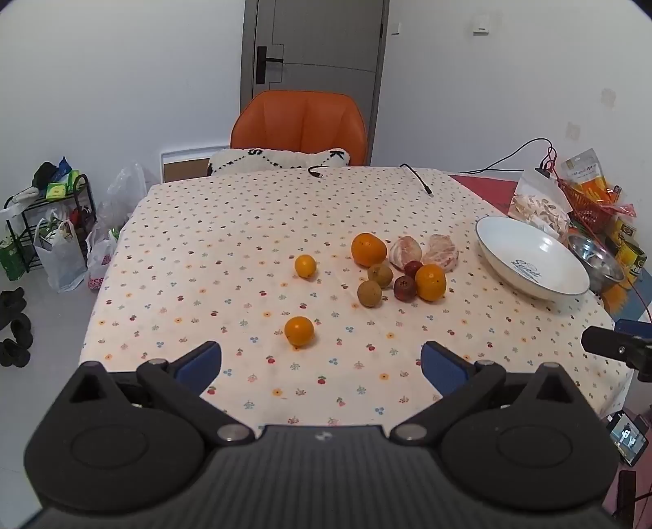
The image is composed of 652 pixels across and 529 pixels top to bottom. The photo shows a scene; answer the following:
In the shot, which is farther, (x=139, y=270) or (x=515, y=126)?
(x=515, y=126)

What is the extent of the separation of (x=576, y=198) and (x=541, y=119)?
36.2cm

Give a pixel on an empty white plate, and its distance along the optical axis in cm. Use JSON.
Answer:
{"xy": [530, 261], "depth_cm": 40.7}

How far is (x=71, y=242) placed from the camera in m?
1.213

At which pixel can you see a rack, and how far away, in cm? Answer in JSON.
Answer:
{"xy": [83, 181], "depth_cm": 132.2}

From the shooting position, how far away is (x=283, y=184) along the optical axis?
0.564 meters

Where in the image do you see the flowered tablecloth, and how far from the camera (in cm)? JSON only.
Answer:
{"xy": [228, 228], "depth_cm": 41.7}

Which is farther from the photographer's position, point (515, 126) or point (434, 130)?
point (434, 130)

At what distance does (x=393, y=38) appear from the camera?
4.653 ft

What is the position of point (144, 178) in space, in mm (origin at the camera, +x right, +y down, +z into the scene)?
(-967, -506, 1386)

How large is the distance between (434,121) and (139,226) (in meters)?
1.437

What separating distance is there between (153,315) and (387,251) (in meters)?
0.294

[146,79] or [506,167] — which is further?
[146,79]

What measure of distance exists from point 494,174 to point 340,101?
677 mm

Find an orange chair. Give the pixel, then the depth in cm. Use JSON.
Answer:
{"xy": [300, 124], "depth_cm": 100.5}

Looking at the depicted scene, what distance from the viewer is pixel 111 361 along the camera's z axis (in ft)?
0.712

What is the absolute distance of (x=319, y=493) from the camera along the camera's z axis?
0.043m

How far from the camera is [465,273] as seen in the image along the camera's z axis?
0.372 m

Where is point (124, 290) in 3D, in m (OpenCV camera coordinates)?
(-0.226, 0.021, 0.293)

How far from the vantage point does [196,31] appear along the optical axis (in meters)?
1.152

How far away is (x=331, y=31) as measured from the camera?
4.560 ft
